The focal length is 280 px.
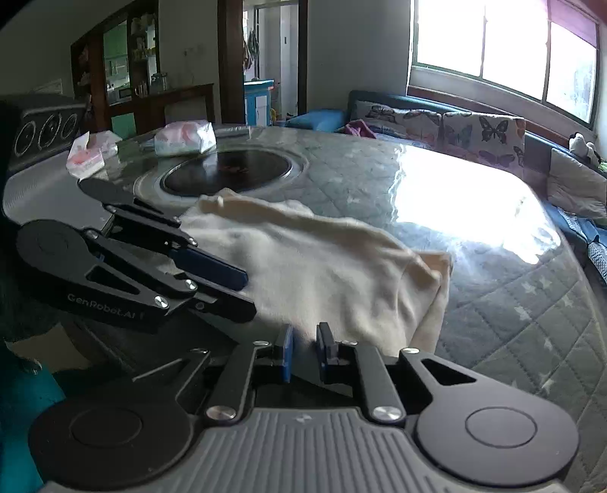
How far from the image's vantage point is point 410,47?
4.721 feet

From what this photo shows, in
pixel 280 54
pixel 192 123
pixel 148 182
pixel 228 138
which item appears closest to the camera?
pixel 148 182

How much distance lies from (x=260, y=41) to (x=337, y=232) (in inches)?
173.51

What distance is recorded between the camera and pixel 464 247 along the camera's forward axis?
0.925 ft

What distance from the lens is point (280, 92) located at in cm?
373.0

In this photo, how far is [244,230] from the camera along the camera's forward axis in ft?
0.854

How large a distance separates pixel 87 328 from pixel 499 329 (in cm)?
35.3

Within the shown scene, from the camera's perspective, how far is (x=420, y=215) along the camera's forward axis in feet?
1.101

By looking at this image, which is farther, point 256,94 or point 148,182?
point 256,94

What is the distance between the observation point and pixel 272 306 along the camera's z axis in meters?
0.185

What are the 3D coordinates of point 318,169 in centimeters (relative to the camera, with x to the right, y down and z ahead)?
(1.9, -15.7, 45.3)

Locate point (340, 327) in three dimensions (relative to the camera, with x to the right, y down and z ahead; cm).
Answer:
(2.1, 4.0, 16.5)

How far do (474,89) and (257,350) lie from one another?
2.800m

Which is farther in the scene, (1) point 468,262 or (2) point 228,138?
(2) point 228,138

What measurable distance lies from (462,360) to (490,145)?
1843 mm

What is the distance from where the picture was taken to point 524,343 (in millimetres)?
177

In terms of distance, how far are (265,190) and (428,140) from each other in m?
1.625

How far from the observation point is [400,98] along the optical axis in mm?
1627

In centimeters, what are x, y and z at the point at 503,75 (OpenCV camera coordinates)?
(185.1, -175.4, 166.4)

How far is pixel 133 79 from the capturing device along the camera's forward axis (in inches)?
91.80

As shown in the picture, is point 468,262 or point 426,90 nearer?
point 468,262

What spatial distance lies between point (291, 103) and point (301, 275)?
14.581 ft

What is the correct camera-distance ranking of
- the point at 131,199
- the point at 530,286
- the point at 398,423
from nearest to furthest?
the point at 398,423 → the point at 131,199 → the point at 530,286
